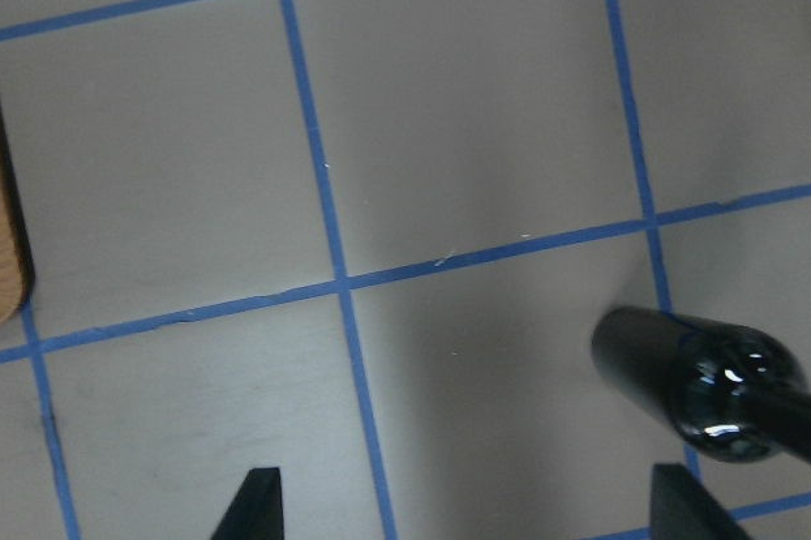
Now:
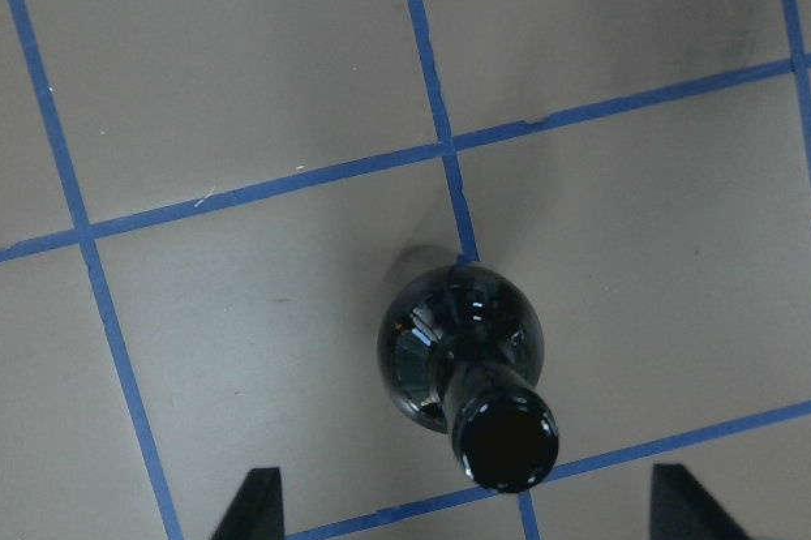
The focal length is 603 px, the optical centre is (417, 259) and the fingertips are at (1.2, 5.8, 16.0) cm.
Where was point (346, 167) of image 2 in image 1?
[564, 237]
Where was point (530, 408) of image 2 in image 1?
out of view
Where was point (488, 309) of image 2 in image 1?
[766, 359]
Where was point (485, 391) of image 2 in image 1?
out of view
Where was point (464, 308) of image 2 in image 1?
[745, 360]
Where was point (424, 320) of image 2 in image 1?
[711, 370]
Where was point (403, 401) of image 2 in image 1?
[686, 427]
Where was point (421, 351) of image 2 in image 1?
[713, 394]
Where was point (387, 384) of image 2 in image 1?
[661, 415]
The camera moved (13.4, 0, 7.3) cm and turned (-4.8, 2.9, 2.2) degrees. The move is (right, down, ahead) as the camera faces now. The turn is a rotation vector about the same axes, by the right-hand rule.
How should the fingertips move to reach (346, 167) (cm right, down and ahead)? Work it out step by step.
Match in image 1: (564, 237)
Lens distortion: small
With the camera's turn undone = (564, 237) rotated by (4.8, -2.9, -2.2) degrees = (531, 182)
Shift in x = 531 − 346 = 185 px
Pixels from centre = 531 − 417 = 114 px
Depth = (focal length × move right − pixels from centre × move ahead) ÷ shift = (603 × 13.4 − 114 × 7.3) ÷ 185 = (8080.2 − 832.2) ÷ 185 = 7248 ÷ 185 = 39.2 cm
Right of the camera = (x − centre x) × depth ÷ focal length = (346 − 417) × 39.2 ÷ 603 = -4.6 cm
Down from the camera = (y − centre y) × depth ÷ focal length = (167 − 259) × 39.2 ÷ 603 = -6.0 cm
Offset = (right, down, depth) − fingertips = (-4.6, -6.0, 39.2) − (1.2, 5.8, 16.0) = (-5.8, -11.8, 23.2) cm
Is that point where the fingertips would close? no
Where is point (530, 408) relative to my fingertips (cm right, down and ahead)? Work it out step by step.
Match in image 1: out of view, so can't triangulate
Depth ≈ 17.0 cm
Right of the camera = (x − centre x) × depth ÷ focal length = (530 − 417) × 17.0 ÷ 603 = 3.2 cm
Down from the camera = (y − centre y) × depth ÷ focal length = (408 − 259) × 17.0 ÷ 603 = 4.2 cm
Offset = (right, down, depth) − fingertips = (3.2, 4.2, 17.0) − (1.2, 5.8, 16.0) = (2.0, -1.6, 1.0) cm
Is that point where the fingertips would close? maybe
